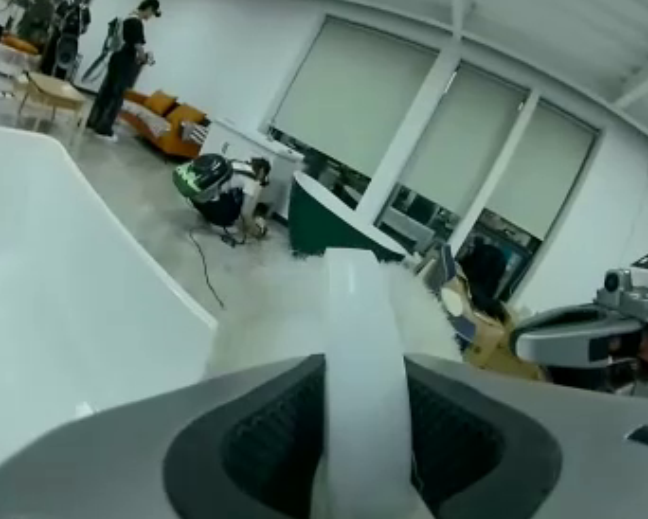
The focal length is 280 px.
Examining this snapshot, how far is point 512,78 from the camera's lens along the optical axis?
2.105 meters

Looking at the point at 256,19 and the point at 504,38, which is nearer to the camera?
the point at 504,38

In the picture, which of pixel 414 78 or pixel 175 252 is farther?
pixel 414 78

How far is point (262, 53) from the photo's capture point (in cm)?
297.1

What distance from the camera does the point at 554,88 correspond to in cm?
197.5

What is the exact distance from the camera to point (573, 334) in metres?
0.171

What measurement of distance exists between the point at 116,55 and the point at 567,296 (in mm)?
5428

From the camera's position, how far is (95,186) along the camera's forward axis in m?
1.809

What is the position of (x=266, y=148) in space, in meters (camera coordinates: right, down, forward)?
(-0.564, -1.041, 2.577)

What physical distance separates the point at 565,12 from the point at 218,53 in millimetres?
3919

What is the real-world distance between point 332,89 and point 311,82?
28.4 centimetres

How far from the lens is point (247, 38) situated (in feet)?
9.823

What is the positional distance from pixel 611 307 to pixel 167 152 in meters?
3.551

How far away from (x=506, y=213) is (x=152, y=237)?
3034mm

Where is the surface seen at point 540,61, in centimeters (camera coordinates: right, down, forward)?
(200.2, -178.8, 182.6)

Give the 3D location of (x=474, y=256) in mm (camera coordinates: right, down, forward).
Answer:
(1515, 1, 2677)

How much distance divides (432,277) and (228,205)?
1552 millimetres

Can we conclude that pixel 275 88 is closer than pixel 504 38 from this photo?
No

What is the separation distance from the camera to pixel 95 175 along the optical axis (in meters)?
1.933

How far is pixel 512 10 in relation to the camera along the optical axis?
1.567m

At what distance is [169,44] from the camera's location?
3.383m
